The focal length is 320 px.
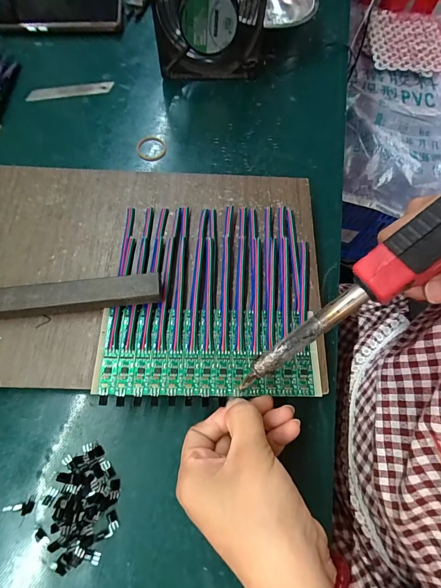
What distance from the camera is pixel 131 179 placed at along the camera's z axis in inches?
11.99

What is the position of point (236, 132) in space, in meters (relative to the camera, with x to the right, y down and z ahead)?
(0.019, -0.188, 0.377)

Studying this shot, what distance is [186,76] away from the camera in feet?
1.301

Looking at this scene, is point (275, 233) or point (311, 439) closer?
point (311, 439)

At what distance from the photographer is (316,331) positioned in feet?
0.654

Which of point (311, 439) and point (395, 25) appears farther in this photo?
point (395, 25)

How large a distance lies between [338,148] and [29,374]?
37.4cm

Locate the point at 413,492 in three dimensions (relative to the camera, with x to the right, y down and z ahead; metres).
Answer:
(0.131, 0.135, 0.220)

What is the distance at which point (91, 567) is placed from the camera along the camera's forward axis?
0.219 meters

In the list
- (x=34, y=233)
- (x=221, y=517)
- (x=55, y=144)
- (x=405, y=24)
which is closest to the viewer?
(x=221, y=517)

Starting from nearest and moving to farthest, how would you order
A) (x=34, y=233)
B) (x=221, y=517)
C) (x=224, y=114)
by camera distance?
1. (x=221, y=517)
2. (x=34, y=233)
3. (x=224, y=114)

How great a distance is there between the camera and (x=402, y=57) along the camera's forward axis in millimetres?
916

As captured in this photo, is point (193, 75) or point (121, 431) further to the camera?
point (193, 75)

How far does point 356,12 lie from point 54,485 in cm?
130.4

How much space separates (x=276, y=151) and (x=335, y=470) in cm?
34.1

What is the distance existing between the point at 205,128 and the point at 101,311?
249 millimetres

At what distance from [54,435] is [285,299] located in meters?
0.210

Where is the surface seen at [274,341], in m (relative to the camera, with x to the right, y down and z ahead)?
(0.042, 0.037, 0.250)

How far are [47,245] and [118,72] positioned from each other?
26.5cm

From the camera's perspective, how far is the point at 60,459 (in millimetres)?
243

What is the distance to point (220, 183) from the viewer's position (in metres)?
0.305

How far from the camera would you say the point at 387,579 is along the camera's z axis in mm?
293

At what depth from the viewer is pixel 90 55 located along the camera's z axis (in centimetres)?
40.8
